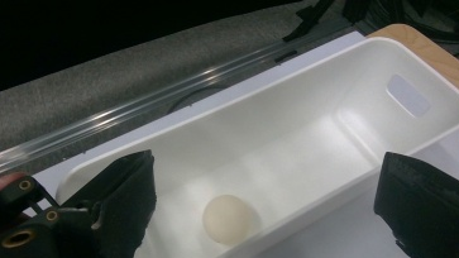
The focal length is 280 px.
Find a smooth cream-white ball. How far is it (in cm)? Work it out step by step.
Position in the image: (226, 216)
Edges: (226, 195), (226, 244)
Apparent size = 244 - 195 = 49 px
Actual size ≈ 4.5 cm
Distance = focal length * actual size / apparent size = 280 * 4.5 / 49 = 25.7 cm
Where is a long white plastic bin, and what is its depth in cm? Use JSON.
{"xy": [285, 149], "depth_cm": 28.4}
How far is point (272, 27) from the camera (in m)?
1.405
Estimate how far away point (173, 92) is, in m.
1.223
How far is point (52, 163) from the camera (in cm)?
110.8
